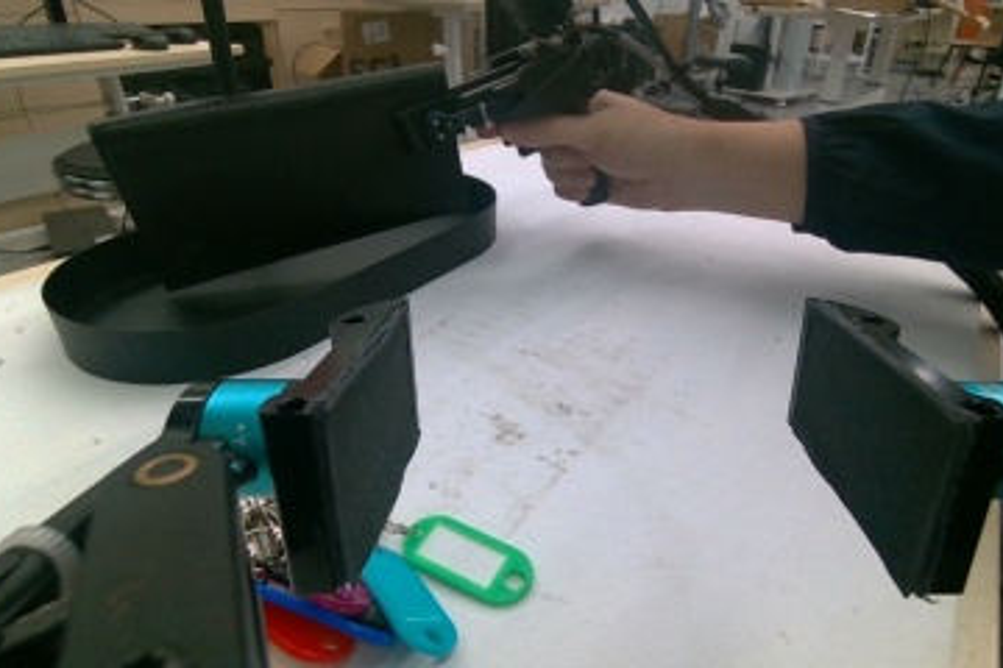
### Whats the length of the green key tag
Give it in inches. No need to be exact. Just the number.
2

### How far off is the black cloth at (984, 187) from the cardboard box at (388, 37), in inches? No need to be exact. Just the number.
100

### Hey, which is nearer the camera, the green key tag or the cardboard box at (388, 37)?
green key tag

